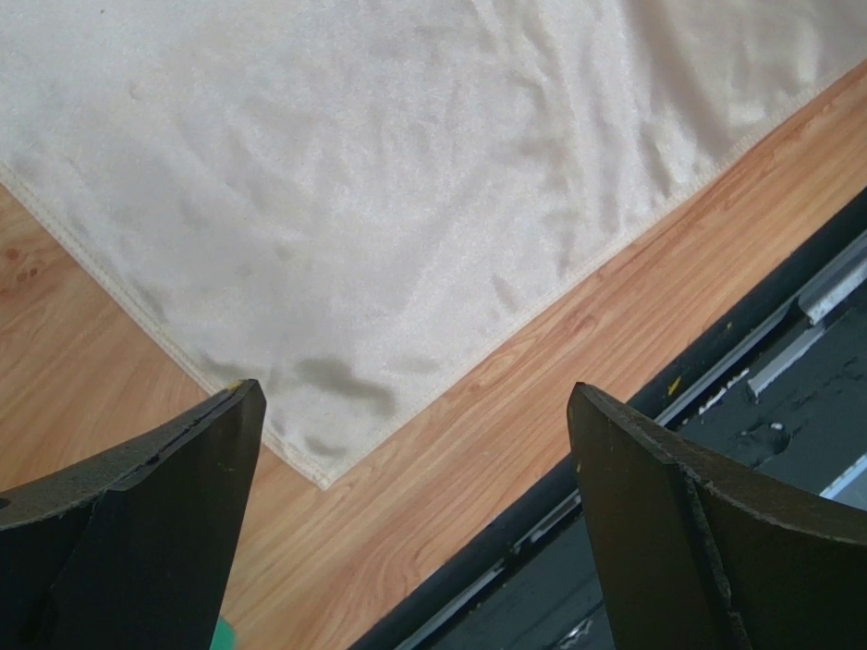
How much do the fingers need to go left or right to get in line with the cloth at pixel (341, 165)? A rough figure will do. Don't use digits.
left: four centimetres
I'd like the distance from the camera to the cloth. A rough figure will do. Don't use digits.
twenty-nine centimetres
